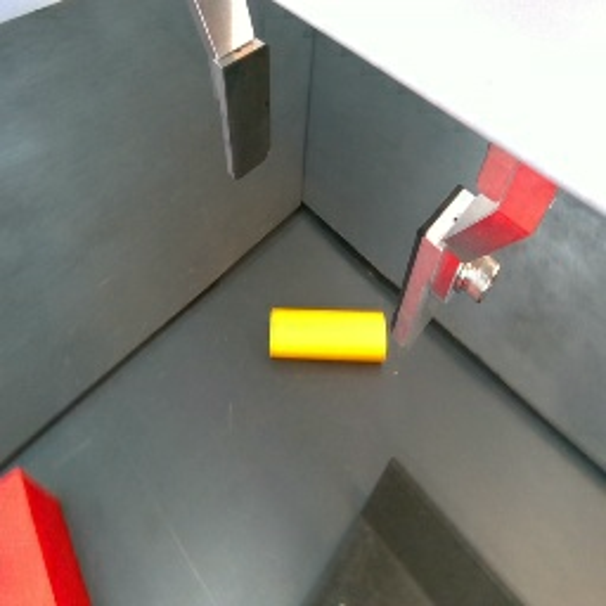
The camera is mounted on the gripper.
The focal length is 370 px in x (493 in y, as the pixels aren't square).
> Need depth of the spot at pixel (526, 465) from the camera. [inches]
About 11.4 inches.
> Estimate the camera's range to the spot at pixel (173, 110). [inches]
That's 13.1 inches.
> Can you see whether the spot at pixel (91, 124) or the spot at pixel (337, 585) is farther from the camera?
Probably the spot at pixel (91, 124).
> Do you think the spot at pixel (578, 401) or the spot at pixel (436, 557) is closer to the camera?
The spot at pixel (436, 557) is in front.
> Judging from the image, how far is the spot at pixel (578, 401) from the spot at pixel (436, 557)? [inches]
About 6.1 inches.
